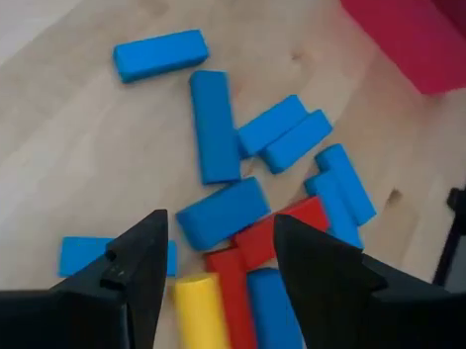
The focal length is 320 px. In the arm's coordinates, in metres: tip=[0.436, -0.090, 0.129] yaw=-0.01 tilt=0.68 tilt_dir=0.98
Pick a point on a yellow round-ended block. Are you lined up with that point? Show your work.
Yellow round-ended block: pixel (196, 290)
Where the gripper would land if lowered vertically: (133, 237)
Error right in the image ≈ 0.035 m
Error up in the image ≈ -0.035 m
Image right, in the arm's axes = (cos(yaw), sin(yaw)) = (cos(-0.01), sin(-0.01)) = (1.000, -0.010)
Image up, in the arm's axes = (-sin(yaw), cos(yaw)) = (0.010, 1.000)
Move = error right × image right + error up × image up = 0.035 × (1.000, -0.010) + (-0.035) × (0.010, 1.000) = (0.035, -0.035) m
New position = tip + move = (0.436, -0.090) + (0.035, -0.035) = (0.471, -0.125) m
Distance to move = √(0.035² + (-0.035)²) = 0.049 m
Lined up (within 0.02 m)? 0.049 ≥ 0.02, so no
